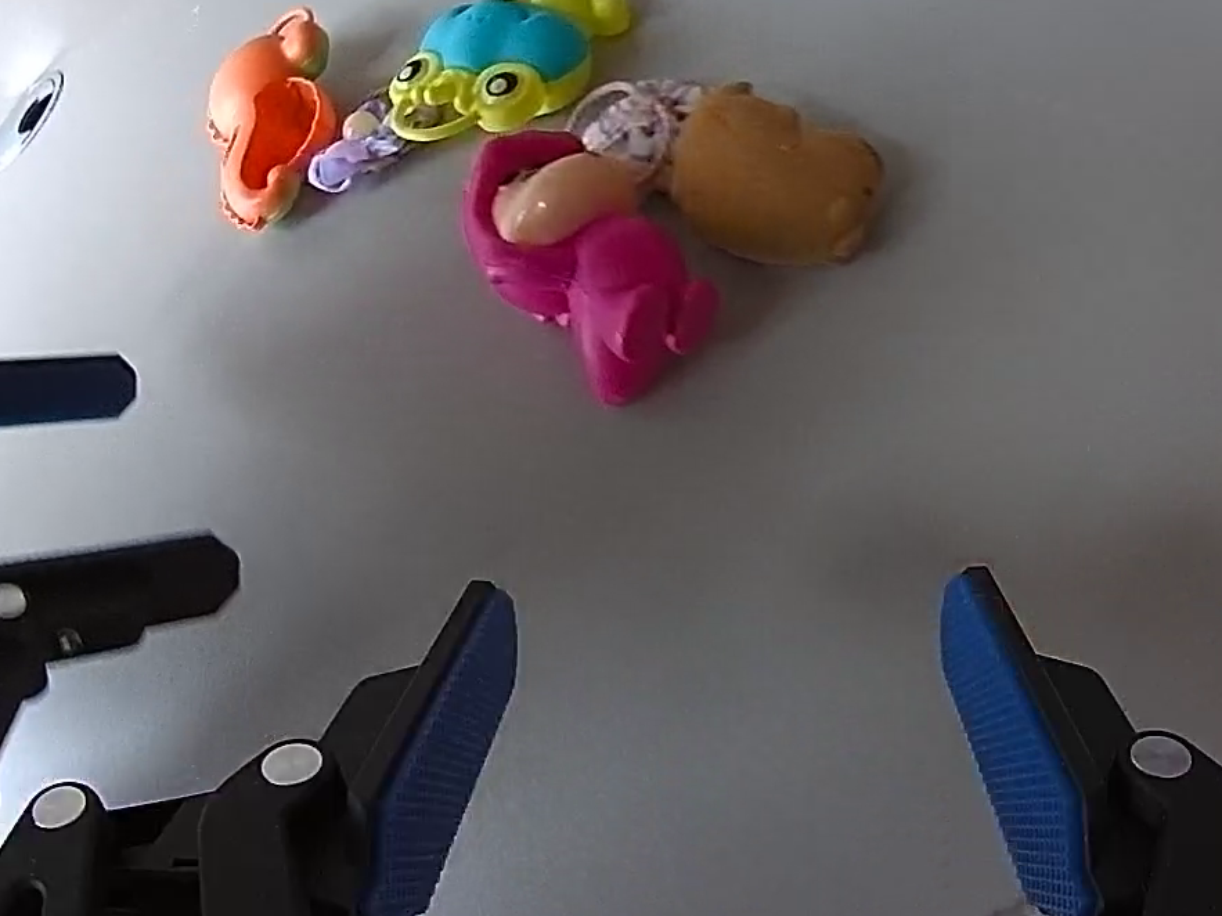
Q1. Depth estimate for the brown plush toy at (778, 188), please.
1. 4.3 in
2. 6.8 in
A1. 2

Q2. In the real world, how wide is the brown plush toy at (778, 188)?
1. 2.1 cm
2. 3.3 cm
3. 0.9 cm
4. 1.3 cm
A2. 2

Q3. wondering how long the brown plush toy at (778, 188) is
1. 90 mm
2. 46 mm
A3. 2

